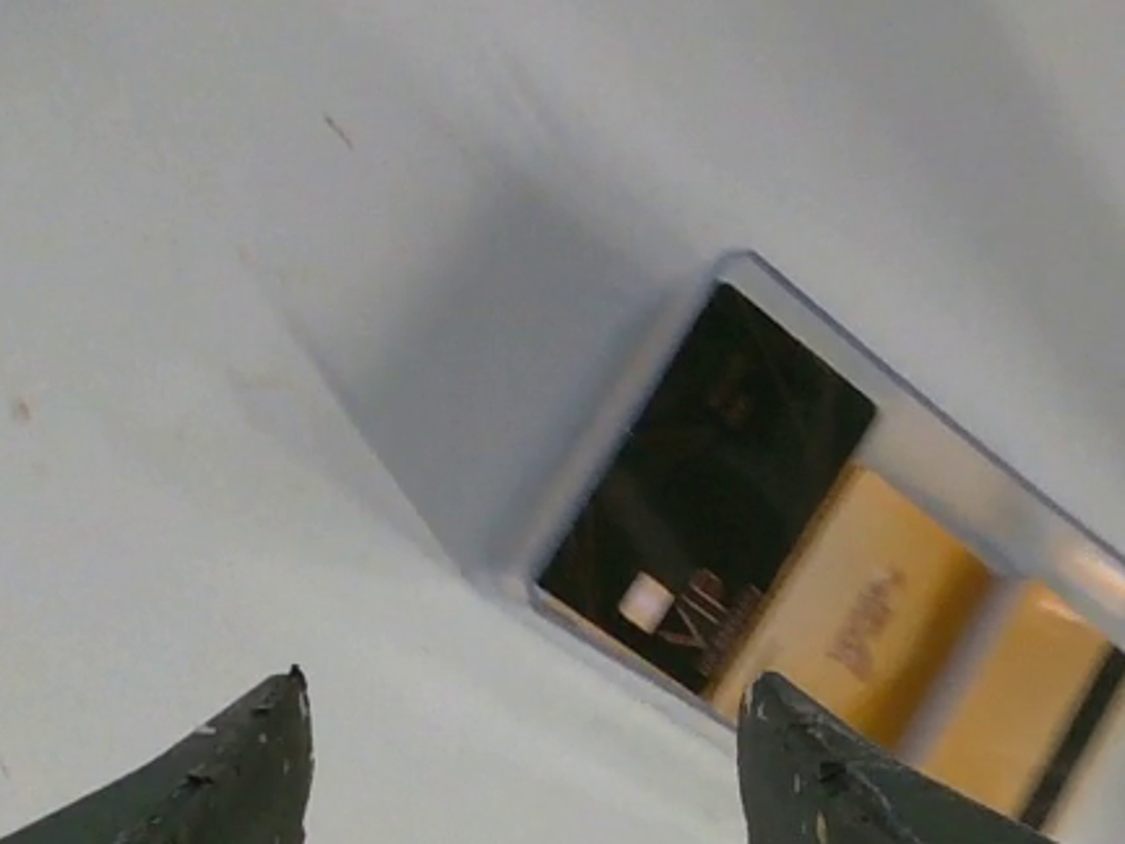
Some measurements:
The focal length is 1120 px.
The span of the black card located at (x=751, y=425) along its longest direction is 8.5 cm.
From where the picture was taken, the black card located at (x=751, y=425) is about 26.9 cm away.
